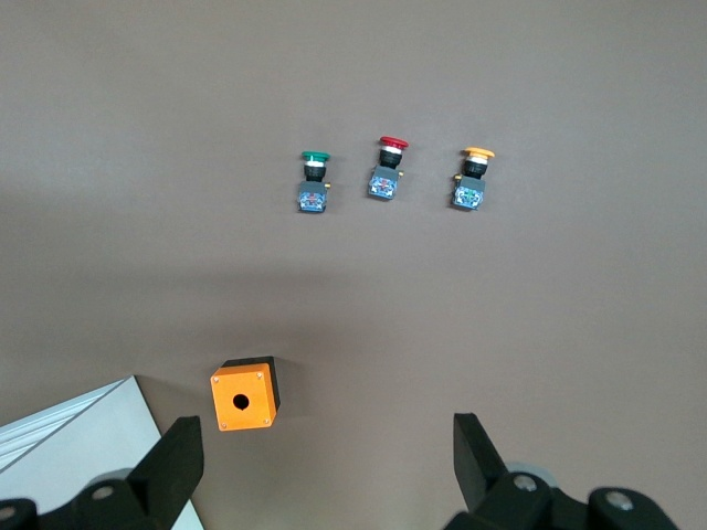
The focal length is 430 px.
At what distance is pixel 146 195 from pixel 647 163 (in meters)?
0.688

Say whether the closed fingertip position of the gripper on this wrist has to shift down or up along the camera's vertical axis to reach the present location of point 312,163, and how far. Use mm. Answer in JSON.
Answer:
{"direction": "up", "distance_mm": 194}

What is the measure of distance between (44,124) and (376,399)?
605mm

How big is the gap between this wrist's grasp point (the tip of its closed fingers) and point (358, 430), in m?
0.506

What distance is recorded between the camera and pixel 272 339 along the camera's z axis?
0.619 meters

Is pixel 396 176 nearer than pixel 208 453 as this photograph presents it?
Yes

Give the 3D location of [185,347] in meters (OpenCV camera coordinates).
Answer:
(-0.251, 0.118, 0.624)

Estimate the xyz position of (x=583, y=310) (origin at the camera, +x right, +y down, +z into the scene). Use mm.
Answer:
(322, 62, 601)

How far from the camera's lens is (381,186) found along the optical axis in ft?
1.834

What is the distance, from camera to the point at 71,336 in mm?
626

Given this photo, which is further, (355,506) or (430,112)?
(355,506)

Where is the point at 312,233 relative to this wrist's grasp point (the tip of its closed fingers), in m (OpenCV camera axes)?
(-0.051, -0.106, 0.432)

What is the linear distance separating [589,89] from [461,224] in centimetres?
24.1

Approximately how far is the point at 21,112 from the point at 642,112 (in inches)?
33.06

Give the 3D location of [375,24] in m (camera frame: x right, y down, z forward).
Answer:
(0.025, -0.316, 0.554)

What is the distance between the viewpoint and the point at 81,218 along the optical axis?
602 millimetres

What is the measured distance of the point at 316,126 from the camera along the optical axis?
576mm

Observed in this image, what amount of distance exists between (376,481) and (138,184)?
0.556 m

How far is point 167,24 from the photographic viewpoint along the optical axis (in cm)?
56.2

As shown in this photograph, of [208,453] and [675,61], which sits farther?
[208,453]

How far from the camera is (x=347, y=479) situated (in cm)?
64.8

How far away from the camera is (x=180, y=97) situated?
57.5cm

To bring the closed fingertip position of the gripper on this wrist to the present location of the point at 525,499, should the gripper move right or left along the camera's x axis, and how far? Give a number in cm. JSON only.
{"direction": "right", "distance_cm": 5.0}

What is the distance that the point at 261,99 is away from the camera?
572mm
